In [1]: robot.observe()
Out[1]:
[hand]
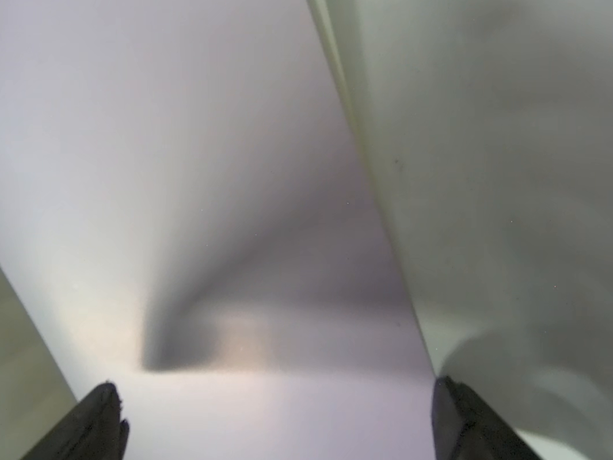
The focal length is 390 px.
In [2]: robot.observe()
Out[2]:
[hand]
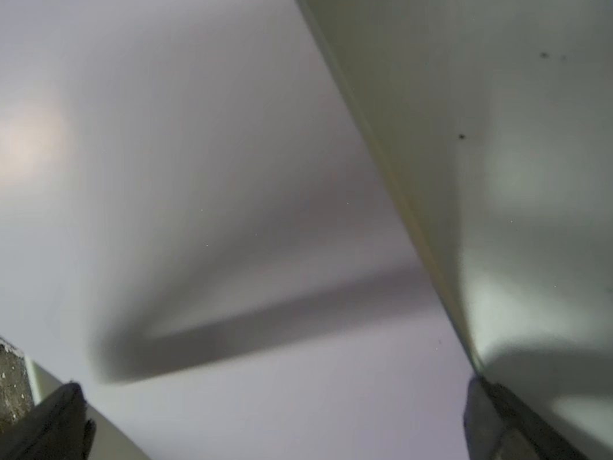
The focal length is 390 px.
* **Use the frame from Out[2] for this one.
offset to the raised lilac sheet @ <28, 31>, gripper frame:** left 4 cm / up 8 cm / forward 0 cm
